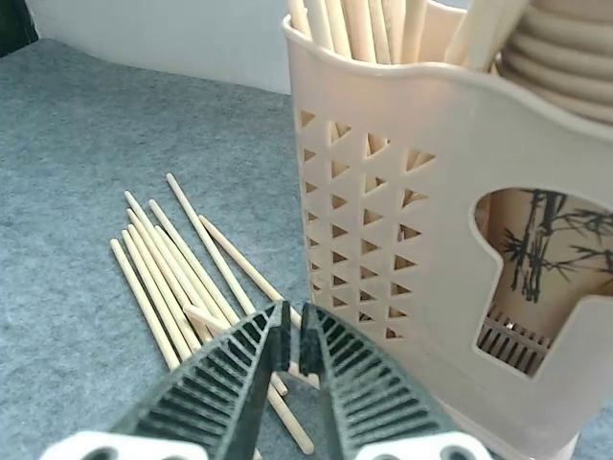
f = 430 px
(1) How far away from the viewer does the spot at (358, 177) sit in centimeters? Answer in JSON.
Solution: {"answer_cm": 15.6}
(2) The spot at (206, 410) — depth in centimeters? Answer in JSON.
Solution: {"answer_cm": 8.5}
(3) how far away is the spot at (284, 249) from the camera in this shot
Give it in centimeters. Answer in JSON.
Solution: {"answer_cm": 29.3}
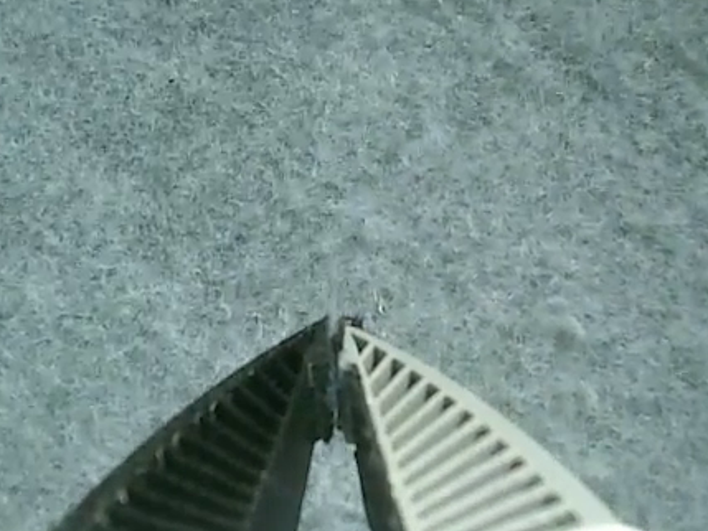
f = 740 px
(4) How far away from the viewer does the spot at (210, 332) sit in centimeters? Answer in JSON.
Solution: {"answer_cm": 17.8}
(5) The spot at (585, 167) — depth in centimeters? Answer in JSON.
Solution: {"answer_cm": 18.0}
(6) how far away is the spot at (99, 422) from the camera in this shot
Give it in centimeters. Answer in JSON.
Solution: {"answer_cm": 17.7}
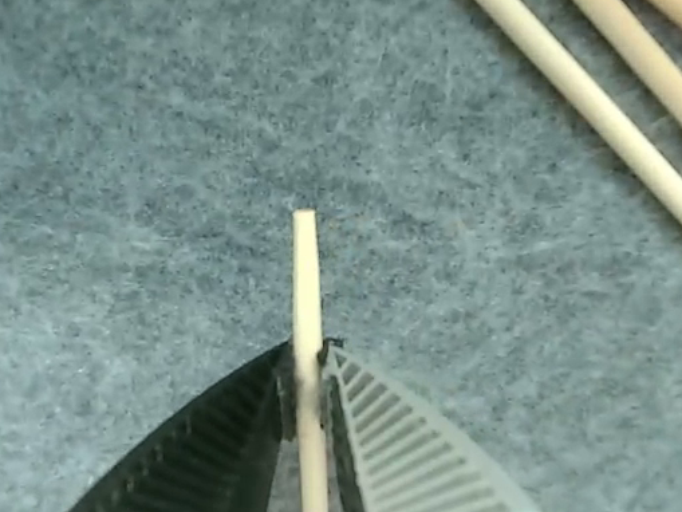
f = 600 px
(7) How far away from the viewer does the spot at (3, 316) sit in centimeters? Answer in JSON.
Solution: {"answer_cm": 13.8}
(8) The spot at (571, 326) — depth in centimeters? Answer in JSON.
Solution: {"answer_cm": 13.5}
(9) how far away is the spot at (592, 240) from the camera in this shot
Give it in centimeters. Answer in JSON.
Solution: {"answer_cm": 13.2}
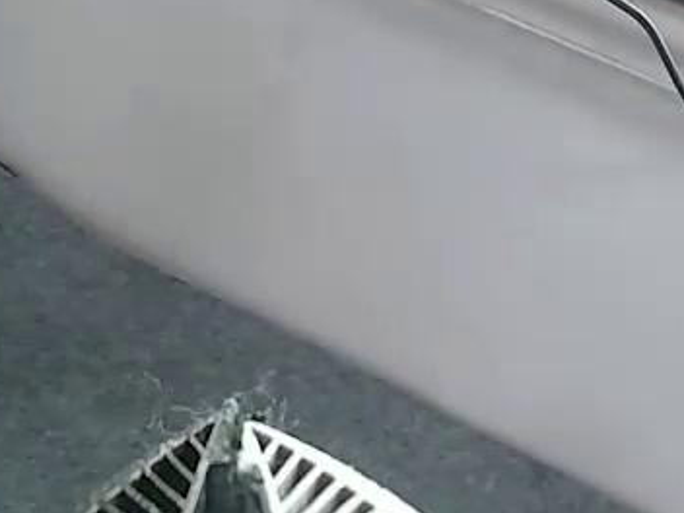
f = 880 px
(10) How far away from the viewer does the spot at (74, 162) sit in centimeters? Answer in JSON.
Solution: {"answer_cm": 58.7}
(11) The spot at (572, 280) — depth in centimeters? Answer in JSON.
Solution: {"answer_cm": 45.8}
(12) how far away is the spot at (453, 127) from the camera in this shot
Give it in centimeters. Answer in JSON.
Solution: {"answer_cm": 44.2}
